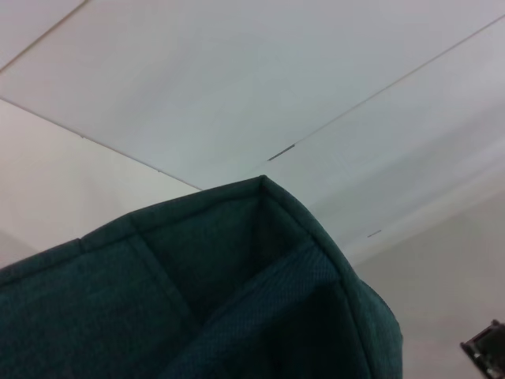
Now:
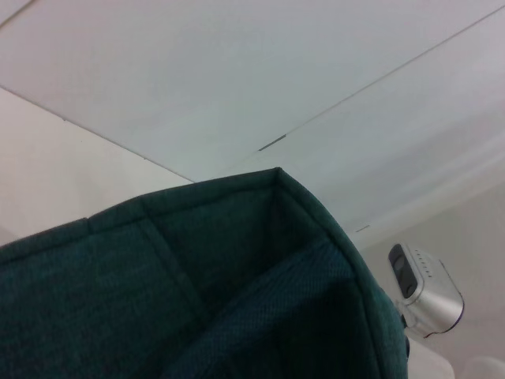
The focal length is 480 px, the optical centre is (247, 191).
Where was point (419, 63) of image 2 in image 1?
[423, 72]
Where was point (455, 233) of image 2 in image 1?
[467, 237]
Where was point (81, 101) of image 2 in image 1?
[98, 117]
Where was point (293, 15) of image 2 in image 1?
[299, 31]
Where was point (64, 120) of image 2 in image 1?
[82, 136]
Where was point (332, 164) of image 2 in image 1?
[341, 172]
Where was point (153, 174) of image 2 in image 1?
[166, 185]
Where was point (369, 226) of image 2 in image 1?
[380, 231]
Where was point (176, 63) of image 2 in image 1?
[188, 80]
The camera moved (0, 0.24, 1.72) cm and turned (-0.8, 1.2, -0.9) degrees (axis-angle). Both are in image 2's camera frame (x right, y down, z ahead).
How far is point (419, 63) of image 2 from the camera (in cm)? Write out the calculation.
In image 1: (423, 72)
Lens distortion: small
Corrected for the turn = (423, 72) rotated by (0.8, -1.2, 0.9) degrees = (414, 68)
Parallax in x = 414 − 419 = -5 px, too small to triangulate
Depth ≈ 61.6 cm
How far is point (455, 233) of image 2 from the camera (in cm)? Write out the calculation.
In image 1: (467, 237)
Lens distortion: small
Corrected for the turn = (467, 237) rotated by (0.8, -1.2, 0.9) degrees = (454, 233)
Parallax in x = 454 − 455 = -1 px, too small to triangulate
Depth ≈ 161.8 cm
